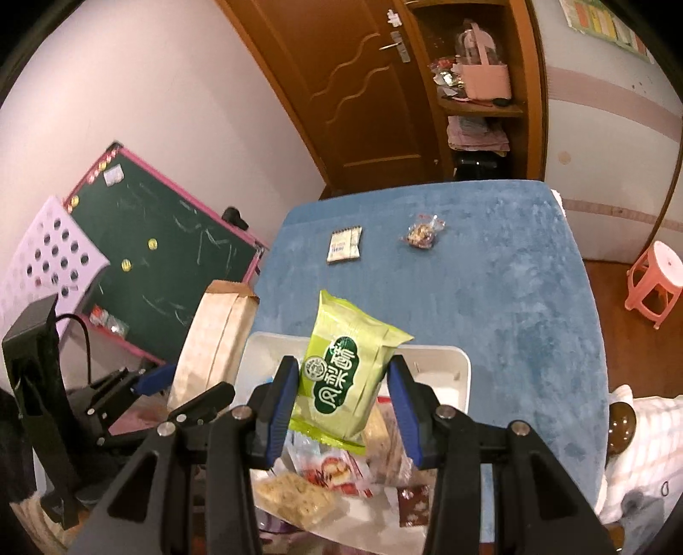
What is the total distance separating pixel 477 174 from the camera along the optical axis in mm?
981

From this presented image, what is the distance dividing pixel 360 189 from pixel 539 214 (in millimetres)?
1563

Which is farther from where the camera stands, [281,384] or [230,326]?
[230,326]

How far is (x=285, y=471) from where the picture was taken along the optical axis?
0.984ft

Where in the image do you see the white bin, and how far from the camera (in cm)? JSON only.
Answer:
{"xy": [463, 367], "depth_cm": 26.7}

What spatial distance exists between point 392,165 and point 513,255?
4.633 feet

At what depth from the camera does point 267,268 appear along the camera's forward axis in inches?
23.28

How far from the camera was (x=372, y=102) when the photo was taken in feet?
3.898

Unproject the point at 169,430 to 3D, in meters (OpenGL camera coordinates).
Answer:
(-0.057, -0.045, -0.063)

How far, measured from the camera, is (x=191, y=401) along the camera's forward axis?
0.136 metres

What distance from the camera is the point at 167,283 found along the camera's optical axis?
2.112ft

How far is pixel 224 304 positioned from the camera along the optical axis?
0.196m

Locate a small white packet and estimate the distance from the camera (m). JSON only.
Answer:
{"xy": [345, 244], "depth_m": 0.517}

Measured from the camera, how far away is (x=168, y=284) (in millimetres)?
644

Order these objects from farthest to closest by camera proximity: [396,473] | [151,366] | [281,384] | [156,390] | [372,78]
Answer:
[372,78] → [151,366] → [396,473] → [156,390] → [281,384]

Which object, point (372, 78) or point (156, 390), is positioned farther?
point (372, 78)

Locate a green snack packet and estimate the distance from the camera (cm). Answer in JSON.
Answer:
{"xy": [344, 376], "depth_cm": 11.8}

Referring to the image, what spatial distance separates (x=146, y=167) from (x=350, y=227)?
0.701 m

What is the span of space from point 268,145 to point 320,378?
4.904ft

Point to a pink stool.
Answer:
[653,281]

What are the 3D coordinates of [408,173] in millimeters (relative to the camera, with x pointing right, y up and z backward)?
(440, 801, -1560)

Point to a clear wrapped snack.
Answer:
[422, 232]
